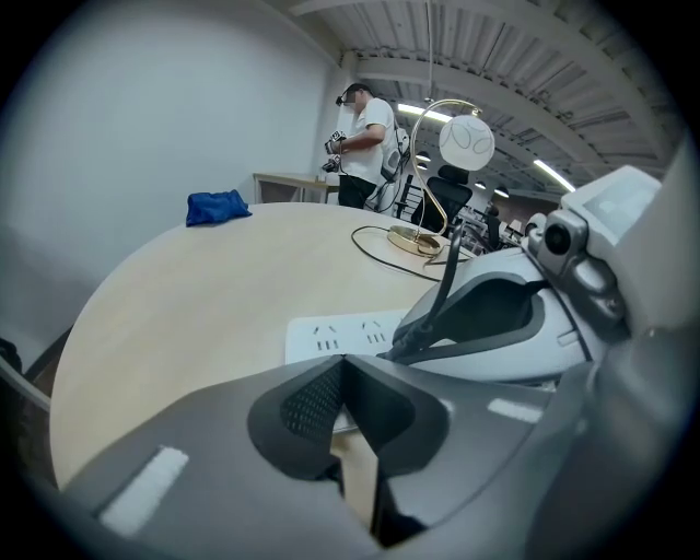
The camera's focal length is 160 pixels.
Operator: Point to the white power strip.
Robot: <329, 338>
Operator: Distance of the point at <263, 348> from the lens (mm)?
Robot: 126
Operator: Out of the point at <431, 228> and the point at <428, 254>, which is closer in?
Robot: point at <428, 254>
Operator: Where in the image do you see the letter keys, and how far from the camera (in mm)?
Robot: No letter keys in view.
